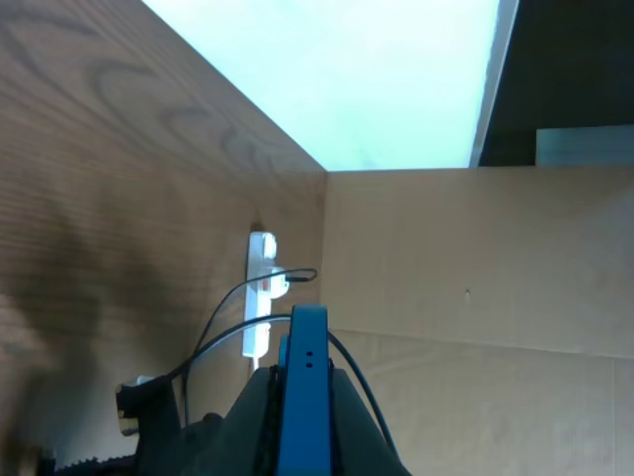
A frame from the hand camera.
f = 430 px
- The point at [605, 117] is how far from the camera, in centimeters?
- About 92 centimeters.
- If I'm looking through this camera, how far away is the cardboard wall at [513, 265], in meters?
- About 0.96 meters.
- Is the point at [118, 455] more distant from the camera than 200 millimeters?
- Yes.
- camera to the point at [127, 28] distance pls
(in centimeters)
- About 43 centimeters.
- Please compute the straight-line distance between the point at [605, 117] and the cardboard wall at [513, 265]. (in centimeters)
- About 37 centimeters.
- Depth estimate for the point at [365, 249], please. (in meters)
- About 1.08 meters.
